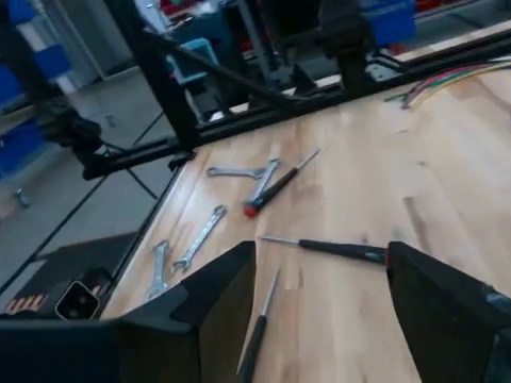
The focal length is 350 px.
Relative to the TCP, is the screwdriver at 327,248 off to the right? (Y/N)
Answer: Y
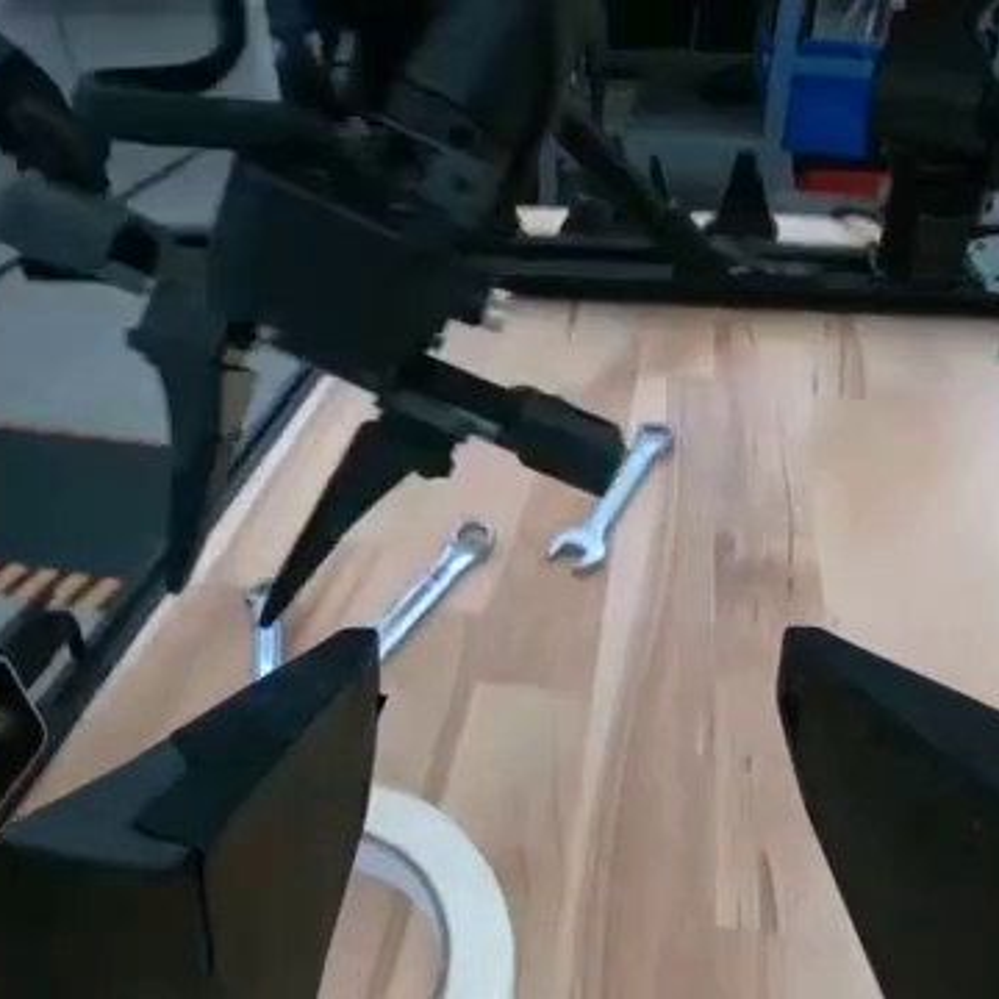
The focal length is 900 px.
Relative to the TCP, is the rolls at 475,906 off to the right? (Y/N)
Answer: N
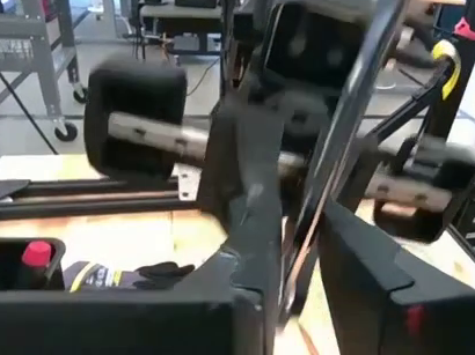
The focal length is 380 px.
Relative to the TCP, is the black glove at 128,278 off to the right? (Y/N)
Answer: N
